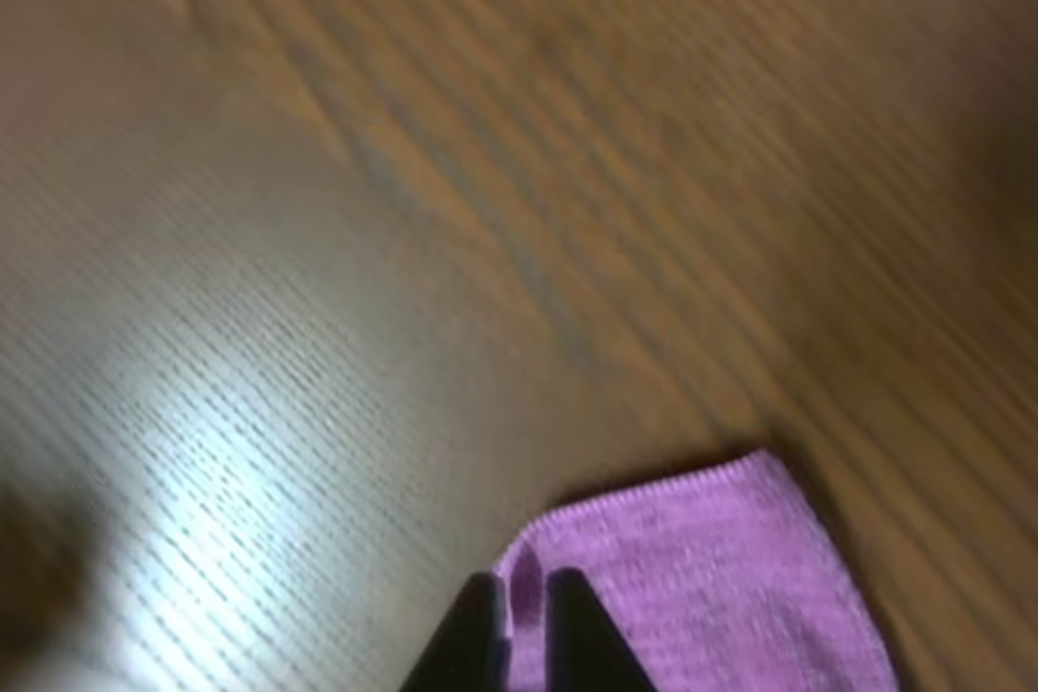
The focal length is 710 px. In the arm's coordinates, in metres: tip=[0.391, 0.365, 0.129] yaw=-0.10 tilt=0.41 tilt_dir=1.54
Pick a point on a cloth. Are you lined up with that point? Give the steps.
Cloth: pixel (704, 554)
Going straight down, the gripper lands at: (530, 459)
Offset right in the picture ≈ 0.057 m
Offset up in the picture ≈ -0.029 m
Picture right, in the arm's axes = (cos(yaw), sin(yaw)) = (cos(-0.10), sin(-0.10)) = (0.995, -0.100)
Picture up, in the arm's axes = (-sin(yaw), cos(yaw)) = (0.100, 0.995)
Move = offset right * picture right + offset up * picture up = 0.057 * (0.995, -0.100) + (-0.029) * (0.100, 0.995) = (0.054, -0.035) m
Target = tip + move = (0.391, 0.365) + (0.054, -0.035) = (0.445, 0.330) m
Distance to move = sqrt(0.054^2 + (-0.035)^2) = 0.064 m
Lined up (within 0.02 m)? 0.064 >= 0.02, so no
